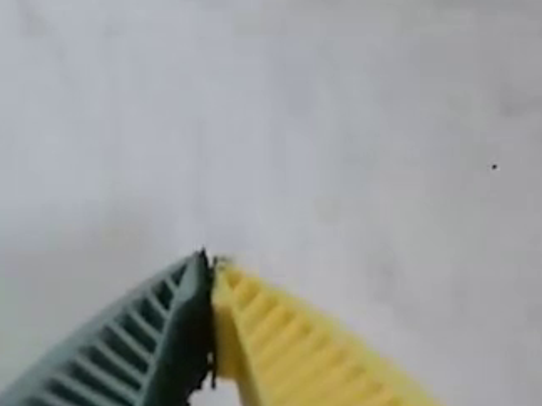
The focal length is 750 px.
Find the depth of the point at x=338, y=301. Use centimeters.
15.0
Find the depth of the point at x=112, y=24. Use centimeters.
16.3
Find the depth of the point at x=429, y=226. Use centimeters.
15.2
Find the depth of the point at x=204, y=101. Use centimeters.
15.9
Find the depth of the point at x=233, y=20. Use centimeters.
16.2
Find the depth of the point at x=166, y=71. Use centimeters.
16.0
